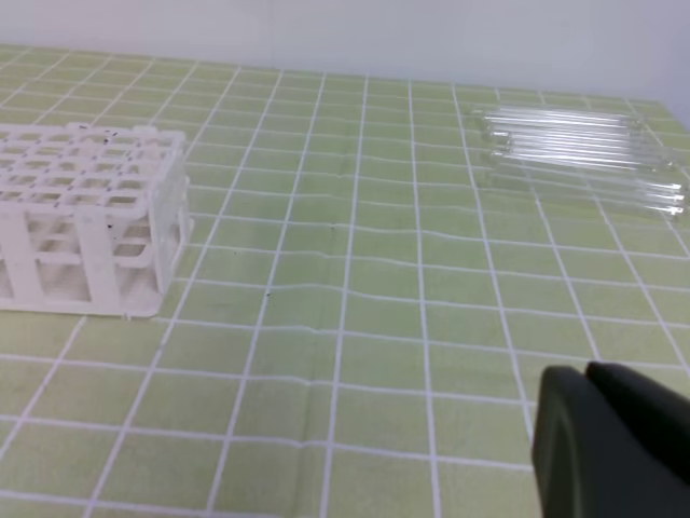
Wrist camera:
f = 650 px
Camera distance of the wall near column 431, row 33? Roughly is fine. Answer in a sentence.

Along the camera's viewing axis, the wall near column 431, row 33 is 71 centimeters out.

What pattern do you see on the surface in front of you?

a grid of white lines

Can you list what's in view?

white rack, clear plastic rack-like object, green tiled surface, pale wall, black gripper part

Find the distance between point column 523, row 229 and the camera. Roughly is fine. Answer in a sentence.

In camera coordinates, point column 523, row 229 has a depth of 47 centimeters.

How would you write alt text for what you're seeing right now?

A white plastic rack and a clear plastic object sit on a green tiled surface, with a black gripper part in the corner.

